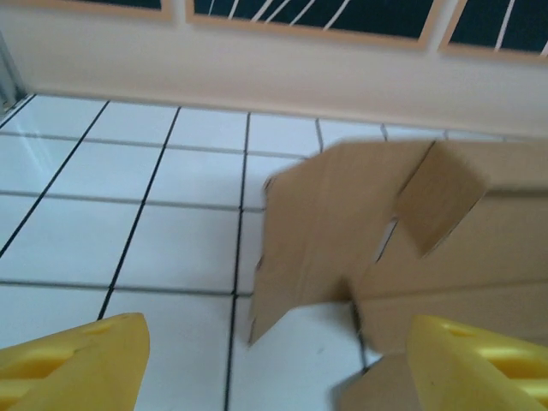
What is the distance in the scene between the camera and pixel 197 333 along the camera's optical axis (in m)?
0.25

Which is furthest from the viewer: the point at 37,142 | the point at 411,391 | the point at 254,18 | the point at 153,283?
the point at 254,18

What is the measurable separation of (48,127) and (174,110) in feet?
0.52

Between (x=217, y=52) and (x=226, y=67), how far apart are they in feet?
0.07

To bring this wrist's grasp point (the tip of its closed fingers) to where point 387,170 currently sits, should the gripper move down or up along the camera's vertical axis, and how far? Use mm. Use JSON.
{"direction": "up", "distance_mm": 55}

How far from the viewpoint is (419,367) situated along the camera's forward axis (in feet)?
0.29

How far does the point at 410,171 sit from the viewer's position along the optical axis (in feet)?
0.64

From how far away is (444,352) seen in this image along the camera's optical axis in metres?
0.08

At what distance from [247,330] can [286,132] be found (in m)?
0.29

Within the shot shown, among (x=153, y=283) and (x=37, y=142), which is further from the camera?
(x=37, y=142)

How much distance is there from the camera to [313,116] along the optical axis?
0.52 meters

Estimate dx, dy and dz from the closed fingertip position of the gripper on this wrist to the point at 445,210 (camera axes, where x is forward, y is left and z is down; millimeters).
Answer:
(81, -89, -33)

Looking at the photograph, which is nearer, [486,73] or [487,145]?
[487,145]

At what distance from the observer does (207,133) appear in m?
0.44

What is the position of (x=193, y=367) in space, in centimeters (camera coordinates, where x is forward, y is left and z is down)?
(23.5, 5.5, 11.2)

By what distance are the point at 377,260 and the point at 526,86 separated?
455 millimetres

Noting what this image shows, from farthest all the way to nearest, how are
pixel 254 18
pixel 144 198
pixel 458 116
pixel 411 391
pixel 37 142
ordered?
pixel 458 116
pixel 254 18
pixel 37 142
pixel 144 198
pixel 411 391

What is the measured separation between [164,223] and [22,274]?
0.12m

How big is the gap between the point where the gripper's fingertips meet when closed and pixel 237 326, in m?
0.18

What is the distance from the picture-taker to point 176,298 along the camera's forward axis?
10.69 inches

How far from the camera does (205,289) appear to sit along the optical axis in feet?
0.92

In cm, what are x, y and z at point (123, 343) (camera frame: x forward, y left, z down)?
(8.1, 3.6, 3.3)

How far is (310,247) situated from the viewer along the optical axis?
0.728 ft

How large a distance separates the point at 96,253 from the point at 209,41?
325 millimetres

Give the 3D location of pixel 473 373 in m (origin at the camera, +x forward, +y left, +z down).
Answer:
(0.065, -0.039, 0.032)

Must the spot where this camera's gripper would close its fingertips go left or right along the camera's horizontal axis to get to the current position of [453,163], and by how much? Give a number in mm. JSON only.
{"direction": "right", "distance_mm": 91}
